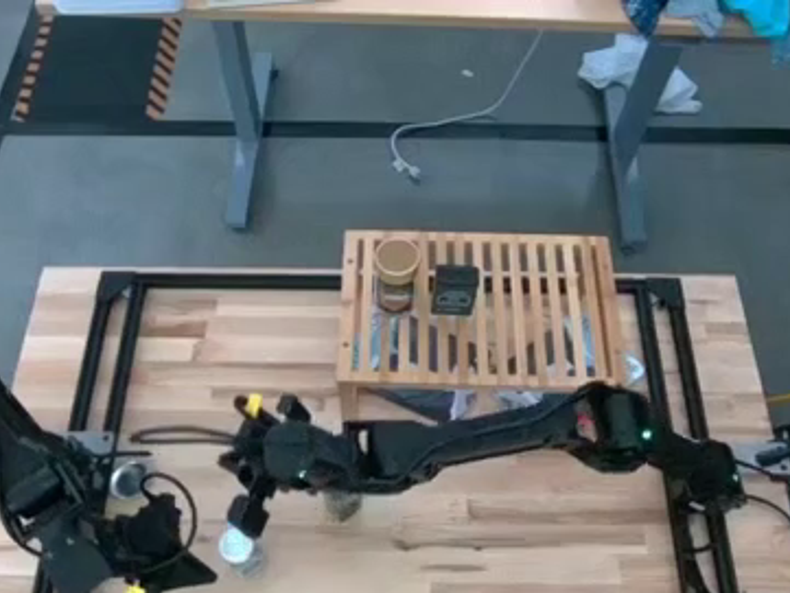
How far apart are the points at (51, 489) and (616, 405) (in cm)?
62.2
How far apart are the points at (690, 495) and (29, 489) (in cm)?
81.0
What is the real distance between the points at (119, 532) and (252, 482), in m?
0.162
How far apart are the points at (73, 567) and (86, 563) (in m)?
0.013
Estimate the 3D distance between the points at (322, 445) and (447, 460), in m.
0.141
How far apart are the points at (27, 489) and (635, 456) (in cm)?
65.4
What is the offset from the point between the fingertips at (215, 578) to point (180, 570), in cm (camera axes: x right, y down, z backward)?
-3.1, -2.2, 4.5
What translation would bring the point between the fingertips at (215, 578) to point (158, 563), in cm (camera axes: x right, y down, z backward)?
-5.1, -3.5, 6.5
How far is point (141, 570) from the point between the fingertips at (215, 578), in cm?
10.1
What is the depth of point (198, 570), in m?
0.862
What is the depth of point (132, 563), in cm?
81.0
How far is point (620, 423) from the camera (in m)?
0.743
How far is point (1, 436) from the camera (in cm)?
76.0
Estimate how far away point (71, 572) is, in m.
0.714
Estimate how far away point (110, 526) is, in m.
0.809
